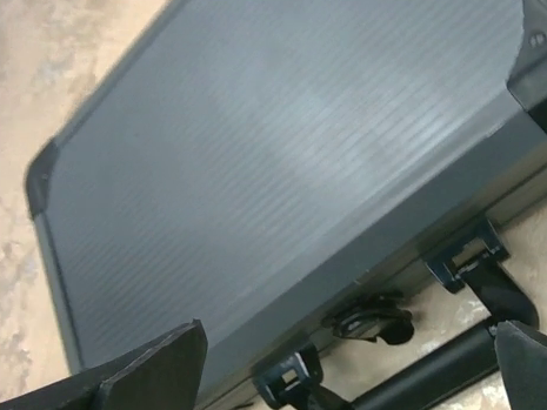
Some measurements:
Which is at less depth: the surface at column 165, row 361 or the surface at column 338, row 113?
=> the surface at column 165, row 361
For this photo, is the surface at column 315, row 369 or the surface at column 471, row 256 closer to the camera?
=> the surface at column 471, row 256
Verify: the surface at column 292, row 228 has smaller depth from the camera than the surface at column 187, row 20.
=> yes
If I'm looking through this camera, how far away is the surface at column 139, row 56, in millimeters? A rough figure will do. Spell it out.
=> three hundred nineteen millimetres
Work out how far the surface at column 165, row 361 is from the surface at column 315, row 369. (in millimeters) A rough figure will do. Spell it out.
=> one hundred seventy-two millimetres
